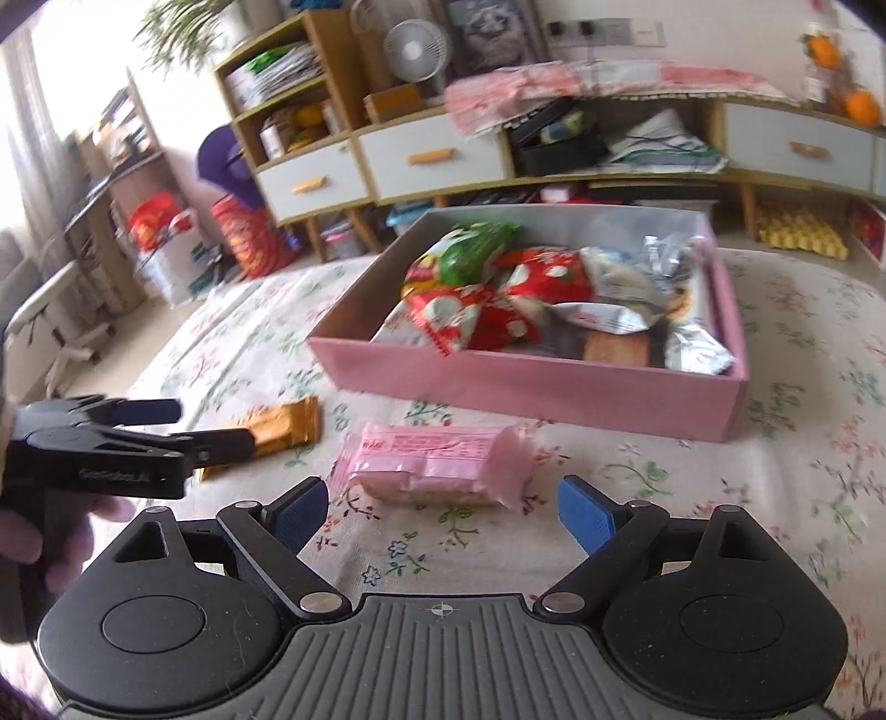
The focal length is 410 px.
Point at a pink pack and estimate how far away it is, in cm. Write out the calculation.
Position in the image: (437, 461)
Edges: (433, 504), (437, 426)
Span in the image = sqrt((437 - 433)^2 + (504 - 426)^2) = 78 px
True span ≈ 3.7 cm
Distance = focal length * true span / span in the image = 410 * 3.7 / 78 = 19.4 cm
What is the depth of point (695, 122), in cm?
75.0
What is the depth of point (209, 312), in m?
0.460
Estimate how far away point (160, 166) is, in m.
1.427
